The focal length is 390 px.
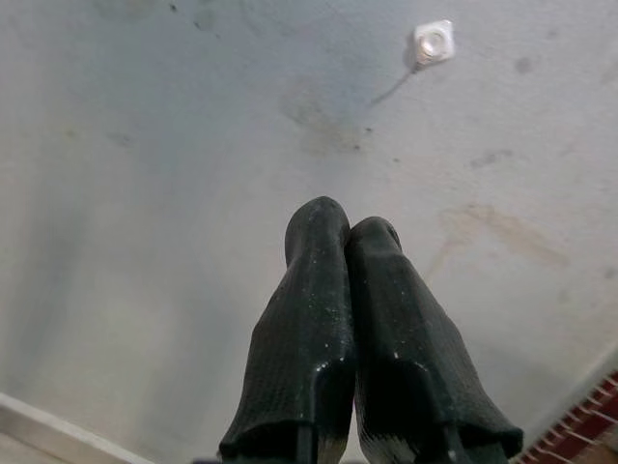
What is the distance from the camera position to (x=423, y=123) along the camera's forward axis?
0.468m

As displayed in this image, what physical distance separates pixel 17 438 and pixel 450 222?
0.959 metres

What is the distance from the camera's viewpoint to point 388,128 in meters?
0.475

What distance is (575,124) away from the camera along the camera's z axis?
0.449m

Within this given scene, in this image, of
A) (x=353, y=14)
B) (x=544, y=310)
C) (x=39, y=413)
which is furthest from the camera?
(x=39, y=413)

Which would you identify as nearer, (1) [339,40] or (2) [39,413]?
(1) [339,40]

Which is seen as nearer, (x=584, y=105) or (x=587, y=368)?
(x=584, y=105)

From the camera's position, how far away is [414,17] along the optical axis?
42.9 centimetres

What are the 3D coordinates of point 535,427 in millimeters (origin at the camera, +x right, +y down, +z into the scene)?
(351, 311, 611)

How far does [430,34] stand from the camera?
1.418 feet

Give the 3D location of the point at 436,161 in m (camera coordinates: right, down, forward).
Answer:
(0.156, -0.082, 0.483)

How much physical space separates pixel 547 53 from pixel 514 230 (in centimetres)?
20.8

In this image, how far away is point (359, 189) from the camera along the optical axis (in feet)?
1.664

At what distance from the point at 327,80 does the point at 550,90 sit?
0.829 ft

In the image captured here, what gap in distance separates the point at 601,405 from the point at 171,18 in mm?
775

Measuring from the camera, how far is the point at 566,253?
505 millimetres

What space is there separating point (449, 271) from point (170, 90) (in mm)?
436

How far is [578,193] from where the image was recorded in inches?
18.76

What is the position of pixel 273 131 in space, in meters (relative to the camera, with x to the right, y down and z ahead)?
(-0.047, -0.122, 0.494)

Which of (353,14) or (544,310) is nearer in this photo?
(353,14)

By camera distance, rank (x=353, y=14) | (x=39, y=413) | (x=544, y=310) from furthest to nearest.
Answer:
(x=39, y=413)
(x=544, y=310)
(x=353, y=14)

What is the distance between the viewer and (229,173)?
52.2cm

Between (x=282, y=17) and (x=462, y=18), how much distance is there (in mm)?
199
